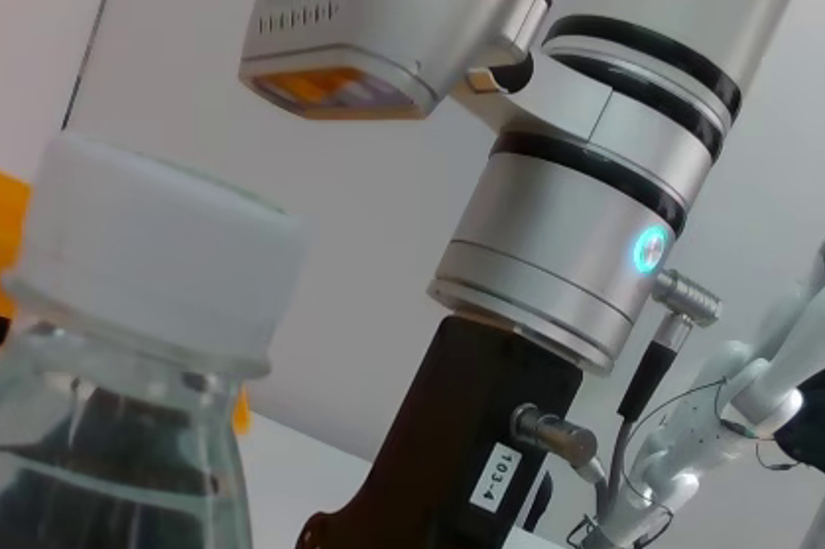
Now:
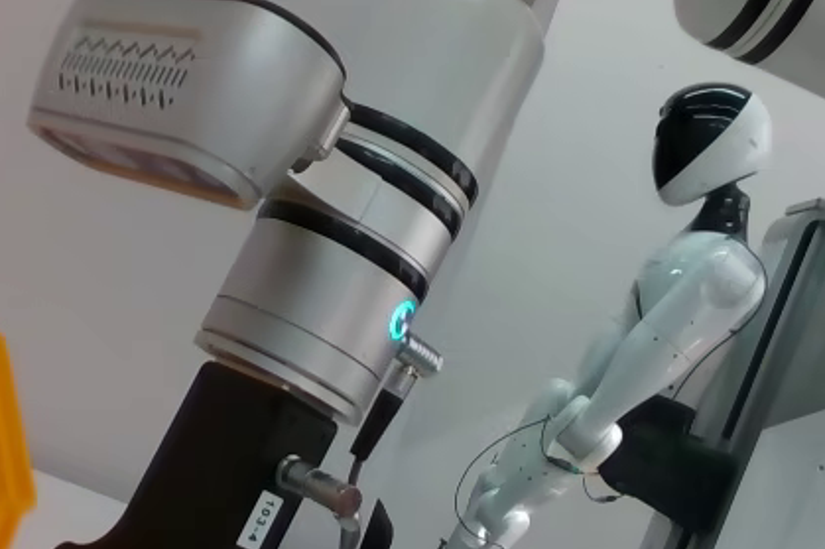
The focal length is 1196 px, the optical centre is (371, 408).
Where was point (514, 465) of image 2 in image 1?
[685, 427]
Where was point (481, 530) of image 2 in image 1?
[647, 491]
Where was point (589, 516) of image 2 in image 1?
[759, 483]
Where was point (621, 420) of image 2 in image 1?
[802, 385]
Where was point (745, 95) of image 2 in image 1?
out of view
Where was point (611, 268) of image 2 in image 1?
[797, 228]
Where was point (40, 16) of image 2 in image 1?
out of view
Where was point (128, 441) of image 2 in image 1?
[318, 379]
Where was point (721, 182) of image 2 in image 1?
out of view
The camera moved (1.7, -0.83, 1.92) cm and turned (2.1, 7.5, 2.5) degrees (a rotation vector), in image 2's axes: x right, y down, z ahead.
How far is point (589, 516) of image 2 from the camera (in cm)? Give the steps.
In image 1: (759, 483)
Lens distortion: small
Without the rotation = (759, 483) rotated by (-2.1, -7.5, -2.5) degrees = (597, 511)
Parallax in x = 597 - 589 = 8 px, too small to triangulate
Depth ≈ 252.4 cm
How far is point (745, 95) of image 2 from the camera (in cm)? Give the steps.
In image 1: out of view, so can't triangulate
Depth ≈ 202.0 cm
